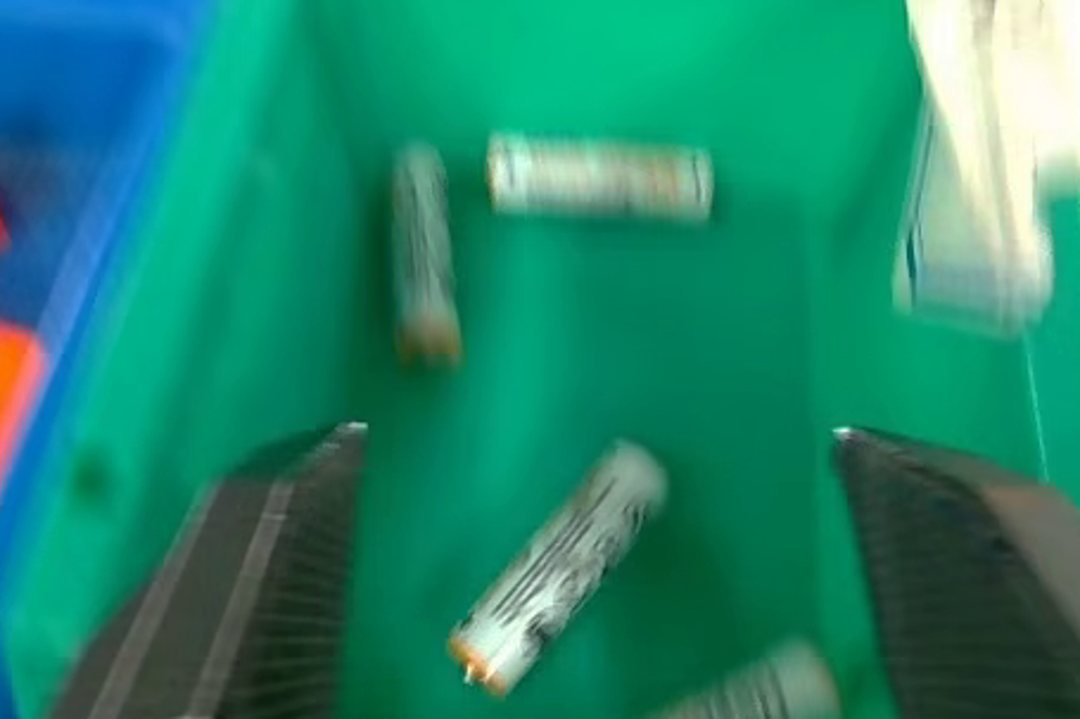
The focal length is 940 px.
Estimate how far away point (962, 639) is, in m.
0.074
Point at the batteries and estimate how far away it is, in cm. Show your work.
Position in the image: (558, 561)
Opposite edges: (465, 682), (654, 456)
Apparent span = √((654 - 465)² + (682 - 456)²) = 295 px
Real span ≈ 6.4 cm
Depth = focal length · real span / apparent span = 940 · 6.4 / 295 = 20.4 cm
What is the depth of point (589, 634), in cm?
19.8
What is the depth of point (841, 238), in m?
0.227
